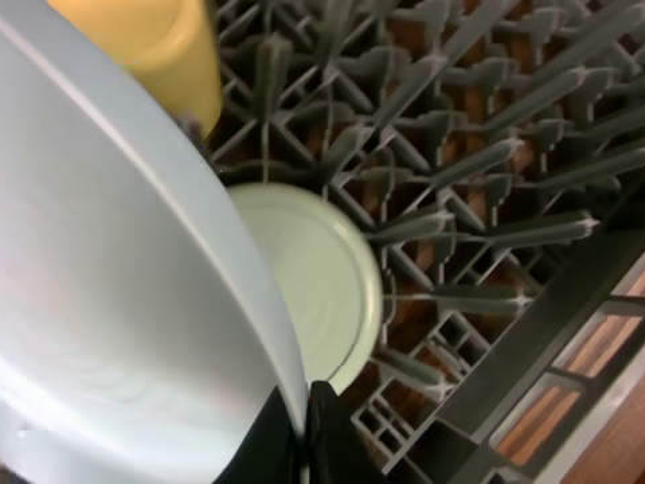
Prompt: What distance is the spot at pixel <241, 188> from the camera at in millimeters? No need to be exact.
Response: 179

Prompt: What distance is the spot at pixel <343, 297> from the camera at in millimeters? No need to be exact.
Response: 178

Prompt: What distance is the spot at pixel <403, 135> from the camera at in millimeters? No need to be exact.
Response: 283

Prompt: What distance is the spot at pixel <360, 194> from the camera at in millimeters? No need to be exact.
Response: 273

Prompt: What distance is the spot at pixel <483, 265> from the camera at in millimeters? No need to be exact.
Response: 279

Prompt: What distance is the spot at pixel <315, 234> from the camera at in millimeters? No need to be exact.
Response: 179

Prompt: Please report the distance between the lens and the spot at pixel <376, 196>. In millimeters, please. No need to be exact.
Response: 274

